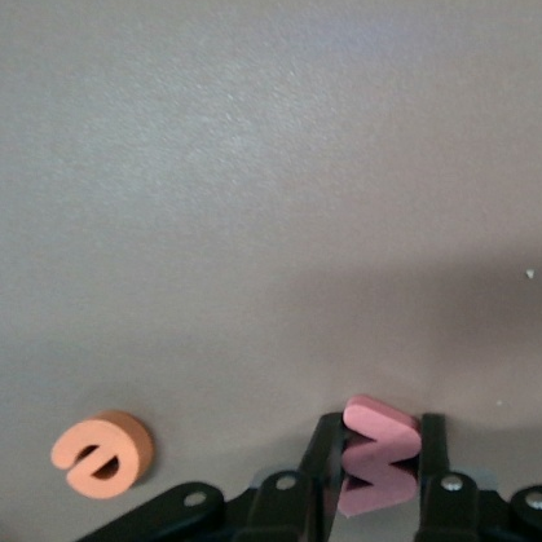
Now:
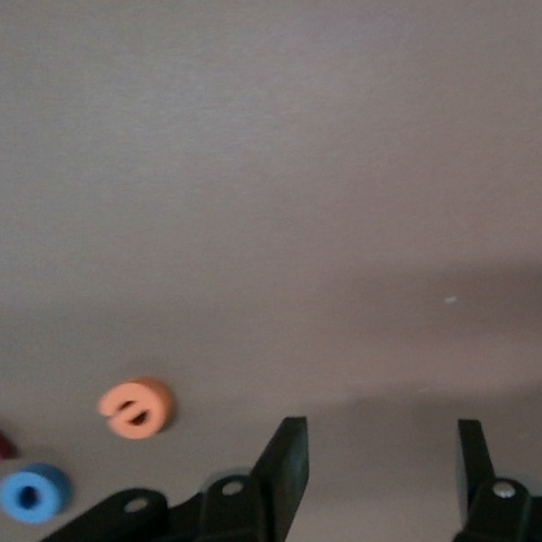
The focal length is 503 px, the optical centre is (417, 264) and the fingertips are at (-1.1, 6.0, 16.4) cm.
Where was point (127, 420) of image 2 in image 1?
[90, 472]
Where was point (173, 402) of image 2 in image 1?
[153, 445]
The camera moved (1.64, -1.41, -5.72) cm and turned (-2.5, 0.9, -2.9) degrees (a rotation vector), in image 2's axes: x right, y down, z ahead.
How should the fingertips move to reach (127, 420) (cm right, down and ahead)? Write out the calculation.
Match in image 1: (90, 472)
Lens distortion: small
Without the rotation = (90, 472) rotated by (2.5, -0.9, 2.9) degrees = (75, 432)
Parallax in x = 75 − 127 = -52 px
Pixels from centre = 75 − 417 = -342 px
Depth = (focal length × move right − pixels from centre × move ahead) / parallax = (503 × 1.64 − (-342) × (-5.72)) / (-52) = (824.92 − 1956.24) / (-52) = -1131.32 / (-52) = 21.8 cm
Right of the camera ≈ -12.7 cm
Down from the camera ≈ 6.9 cm
Offset = (right, down, depth) − fingertips = (-12.7, 6.9, 21.8) − (-1.1, 6.0, 16.4) = (-11.6, 0.9, 5.4) cm
Would the fingertips close on that exact spot? no
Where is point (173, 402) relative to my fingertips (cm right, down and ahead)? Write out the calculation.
Match in image 1: (153, 445)
Lens distortion: small
Without the rotation = (153, 445) rotated by (2.5, -0.9, 2.9) degrees = (138, 408)
Parallax in x = 138 − 173 = -35 px
Pixels from centre = 138 − 417 = -279 px
Depth = (focal length × move right − pixels from centre × move ahead) / parallax = (503 × 1.64 − (-279) × (-5.72)) / (-35) = (824.92 − 1595.88) / (-35) = -770.96 / (-35) = 22.0 cm
Right of the camera = (x − centre x) × depth / focal length = (173 − 417) × 22.0 / 503 = -10.7 cm
Down from the camera = (y − centre y) × depth / focal length = (402 − 264) × 22.0 / 503 = 6.0 cm
Offset = (right, down, depth) − fingertips = (-10.7, 6.0, 22.0) − (-1.1, 6.0, 16.4) = (-9.6, 0.0, 5.6) cm
Would the fingertips close on that exact spot? no
